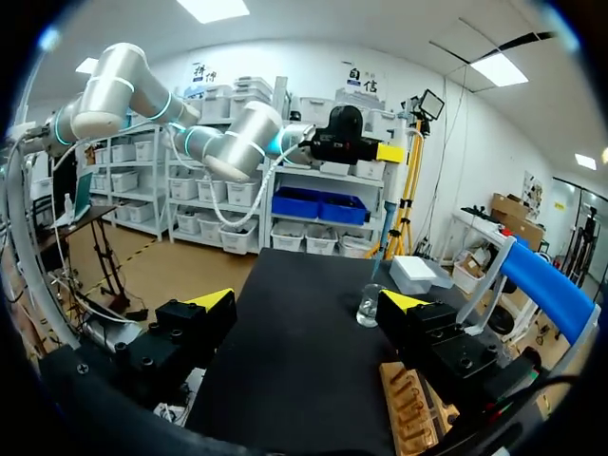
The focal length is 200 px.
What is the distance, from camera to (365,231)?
7.626 feet

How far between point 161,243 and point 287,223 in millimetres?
1568

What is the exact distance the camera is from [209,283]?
1495 millimetres

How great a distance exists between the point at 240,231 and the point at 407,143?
1914mm

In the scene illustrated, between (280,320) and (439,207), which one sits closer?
(280,320)

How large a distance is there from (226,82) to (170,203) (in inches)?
63.58

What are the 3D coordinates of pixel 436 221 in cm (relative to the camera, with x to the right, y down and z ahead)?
(177.3, -0.2, 236.5)

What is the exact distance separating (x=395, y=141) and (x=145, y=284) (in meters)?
1.939

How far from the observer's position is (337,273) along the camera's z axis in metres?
0.599

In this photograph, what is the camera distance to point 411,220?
235.5 centimetres

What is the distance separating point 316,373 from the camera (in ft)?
0.890

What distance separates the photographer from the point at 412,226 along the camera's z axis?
2377mm

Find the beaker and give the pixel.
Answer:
[369, 304]

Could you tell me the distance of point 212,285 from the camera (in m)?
1.483

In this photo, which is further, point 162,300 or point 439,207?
point 439,207

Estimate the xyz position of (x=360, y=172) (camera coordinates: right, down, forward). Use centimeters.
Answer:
(45.3, -43.0, 166.3)

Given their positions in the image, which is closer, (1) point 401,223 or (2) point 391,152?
(2) point 391,152

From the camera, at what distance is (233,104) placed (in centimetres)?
153.3
